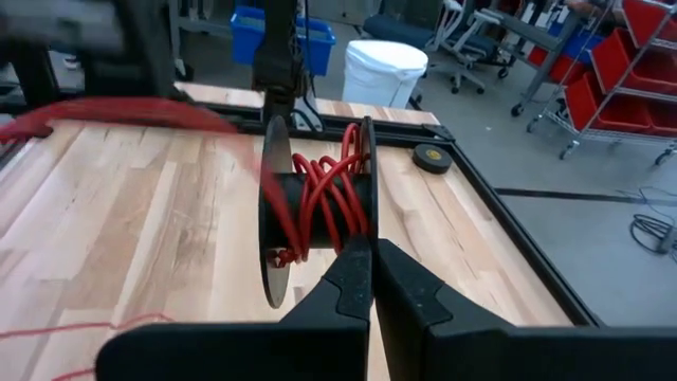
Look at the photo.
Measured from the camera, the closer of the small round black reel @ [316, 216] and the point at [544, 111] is the small round black reel @ [316, 216].
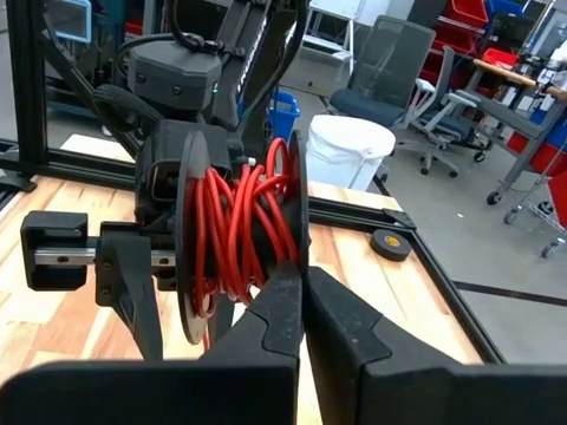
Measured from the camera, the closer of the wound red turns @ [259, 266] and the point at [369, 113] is the wound red turns @ [259, 266].
